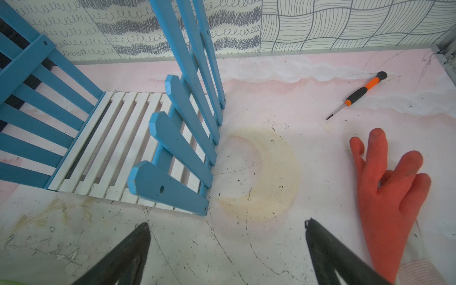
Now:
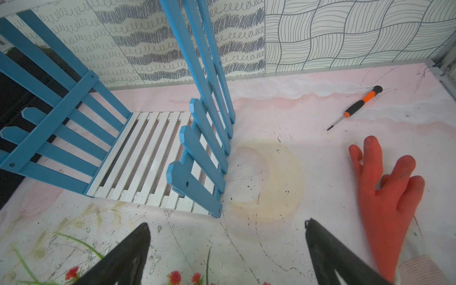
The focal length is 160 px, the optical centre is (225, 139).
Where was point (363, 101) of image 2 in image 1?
[365, 88]
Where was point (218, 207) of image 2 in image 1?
[204, 205]
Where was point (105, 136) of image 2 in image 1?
[71, 120]
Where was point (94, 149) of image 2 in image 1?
[57, 136]
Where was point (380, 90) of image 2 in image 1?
[385, 76]
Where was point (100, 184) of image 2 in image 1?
[66, 177]
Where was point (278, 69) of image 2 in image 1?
[275, 48]
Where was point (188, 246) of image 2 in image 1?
[170, 248]
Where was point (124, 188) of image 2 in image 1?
[94, 181]
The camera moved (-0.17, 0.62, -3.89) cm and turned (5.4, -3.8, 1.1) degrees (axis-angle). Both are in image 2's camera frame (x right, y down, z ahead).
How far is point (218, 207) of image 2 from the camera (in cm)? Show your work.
Same point in image 1: (204, 205)
Lens distortion: small
Corrected for the turn = (204, 205) rotated by (-5.4, 3.8, -1.1) degrees = (215, 223)
Parallax in y = 223 - 207 = 16 px
Pixels from centre = 223 - 139 = 84 px
Depth = (focal length · move down - pixels from centre · move ahead) / parallax = (160 · 0.62 - 84 · (-3.89)) / 16 = (99.2 - (-326.76)) / 16 = 425.96 / 16 = 26.6 cm
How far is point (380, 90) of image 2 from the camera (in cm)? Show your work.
Same point in image 1: (385, 76)
Lens distortion: small
Corrected for the turn = (385, 76) rotated by (-5.4, 3.8, -1.1) degrees = (400, 86)
Parallax in x = 400 - 380 = 20 px
Pixels from centre = 400 - 225 = 175 px
Depth = (focal length · move right - pixels from centre · move ahead) / parallax = (160 · (-0.17) - 175 · (-3.89)) / 20 = (-27.2 - (-680.75)) / 20 = 653.55 / 20 = 32.7 cm
